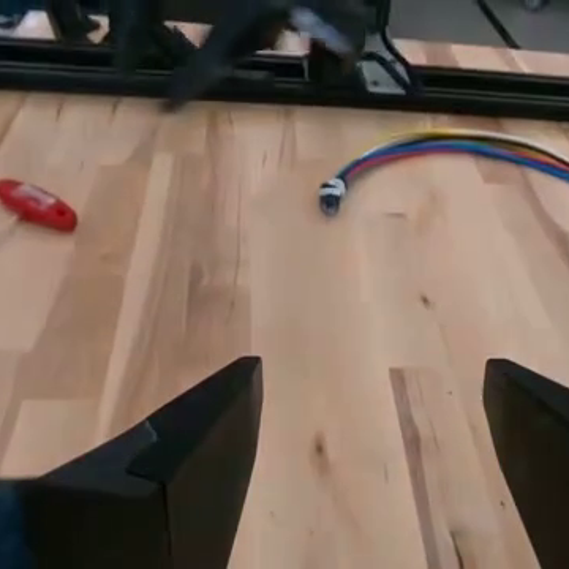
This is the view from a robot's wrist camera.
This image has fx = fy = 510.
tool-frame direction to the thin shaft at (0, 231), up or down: down
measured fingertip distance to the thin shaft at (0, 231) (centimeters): 38.0
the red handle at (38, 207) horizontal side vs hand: left
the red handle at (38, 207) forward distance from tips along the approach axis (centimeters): 28.4
